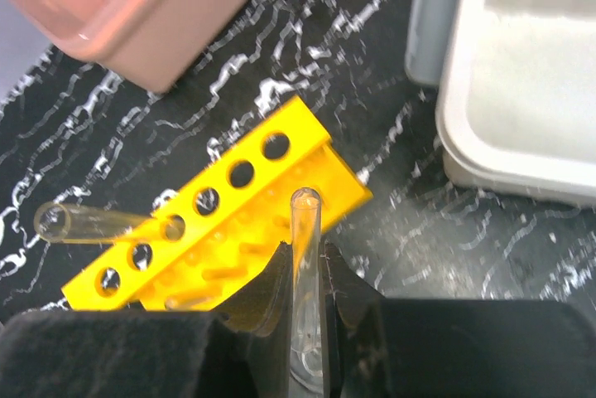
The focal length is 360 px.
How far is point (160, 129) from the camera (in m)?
0.38
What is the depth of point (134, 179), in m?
0.37
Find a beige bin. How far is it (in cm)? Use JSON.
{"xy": [142, 36], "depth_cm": 29.9}
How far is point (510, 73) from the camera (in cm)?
31.8
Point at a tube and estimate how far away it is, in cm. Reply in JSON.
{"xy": [67, 223], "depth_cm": 16.5}
